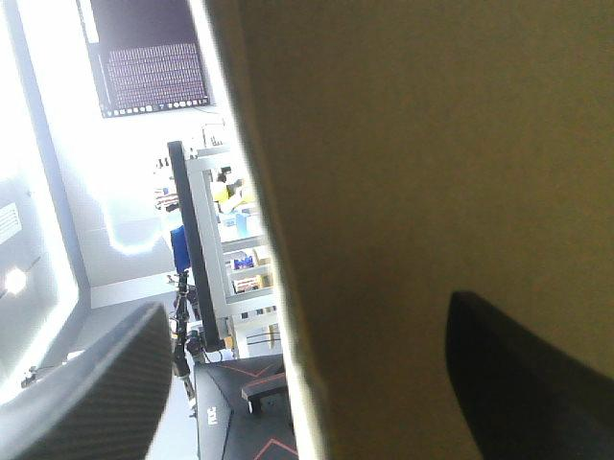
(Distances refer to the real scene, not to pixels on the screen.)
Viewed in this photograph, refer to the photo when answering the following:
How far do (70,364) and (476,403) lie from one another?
82 mm

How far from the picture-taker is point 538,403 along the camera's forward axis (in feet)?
0.256

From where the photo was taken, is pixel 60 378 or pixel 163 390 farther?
pixel 163 390

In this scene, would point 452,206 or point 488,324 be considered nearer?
point 488,324

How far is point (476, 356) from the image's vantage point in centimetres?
10.2

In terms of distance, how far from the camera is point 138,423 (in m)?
0.100

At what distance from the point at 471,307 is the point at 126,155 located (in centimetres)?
365.9

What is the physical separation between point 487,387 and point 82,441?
76mm

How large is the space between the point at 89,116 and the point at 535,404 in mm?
3705

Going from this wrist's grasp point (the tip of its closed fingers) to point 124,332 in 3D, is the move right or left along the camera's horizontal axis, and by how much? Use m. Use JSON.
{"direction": "left", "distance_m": 0.038}

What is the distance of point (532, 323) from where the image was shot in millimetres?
135

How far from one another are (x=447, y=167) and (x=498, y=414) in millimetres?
61

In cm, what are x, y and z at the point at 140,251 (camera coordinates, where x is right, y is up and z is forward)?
(-128.5, -35.8, 376.5)

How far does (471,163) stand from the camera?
12.8 centimetres

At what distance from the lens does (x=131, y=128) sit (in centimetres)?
344.3

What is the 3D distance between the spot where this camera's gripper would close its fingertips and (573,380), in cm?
6.0

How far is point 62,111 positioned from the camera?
10.982ft

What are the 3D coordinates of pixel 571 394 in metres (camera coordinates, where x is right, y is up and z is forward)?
(0.041, -0.029, 0.073)

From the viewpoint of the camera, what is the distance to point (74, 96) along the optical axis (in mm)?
3330

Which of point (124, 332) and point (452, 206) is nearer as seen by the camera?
point (124, 332)

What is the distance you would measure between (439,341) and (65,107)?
3702mm

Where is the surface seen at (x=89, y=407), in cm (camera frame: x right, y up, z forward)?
(-3.5, -3.3, 7.9)

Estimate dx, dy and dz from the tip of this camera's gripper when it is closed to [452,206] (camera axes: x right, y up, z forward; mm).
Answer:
(39, 32, 8)

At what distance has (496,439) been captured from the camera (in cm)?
9.4
